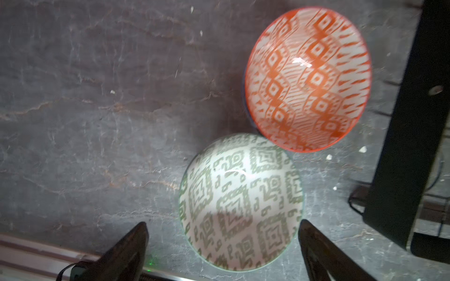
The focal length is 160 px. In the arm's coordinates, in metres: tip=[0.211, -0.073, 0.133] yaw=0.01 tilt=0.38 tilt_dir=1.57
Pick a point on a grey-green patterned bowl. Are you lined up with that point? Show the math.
Grey-green patterned bowl: pixel (241, 202)
Spot straight below the gripper: (221, 169)
Offset right in the picture ≈ 0.021 m
Offset up in the picture ≈ -0.019 m
Picture right, in the arm's axes = (cos(yaw), sin(yaw)) = (cos(0.01), sin(0.01)) = (1.000, 0.010)
Picture up, in the arm's axes = (-sin(yaw), cos(yaw)) = (-0.010, 1.000)
Move = offset right × picture right + offset up × picture up = 0.021 × (1.000, 0.010) + (-0.019) × (-0.010, 1.000) = (0.021, -0.019) m
New position = tip + move = (0.211, -0.073) + (0.021, -0.019) = (0.232, -0.092) m
Length of the move = √(0.021² + (-0.019)²) = 0.028 m
Lined up (within 0.02 m)? 0.028 ≥ 0.02, so no
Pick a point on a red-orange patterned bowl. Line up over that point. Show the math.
Red-orange patterned bowl: pixel (307, 80)
Spot straight below the gripper: (221, 169)
Offset right in the picture ≈ 0.102 m
Offset up in the picture ≈ 0.106 m
Picture right, in the arm's axes = (cos(yaw), sin(yaw)) = (cos(0.01), sin(0.01)) = (1.000, 0.010)
Picture up, in the arm's axes = (-sin(yaw), cos(yaw)) = (-0.010, 1.000)
Move = offset right × picture right + offset up × picture up = 0.102 × (1.000, 0.010) + 0.106 × (-0.010, 1.000) = (0.101, 0.107) m
New position = tip + move = (0.211, -0.073) + (0.101, 0.107) = (0.312, 0.034) m
Length of the move = √(0.101² + 0.107²) = 0.147 m
Lined up to begin with (within 0.02 m)? 0.147 ≥ 0.02, so no
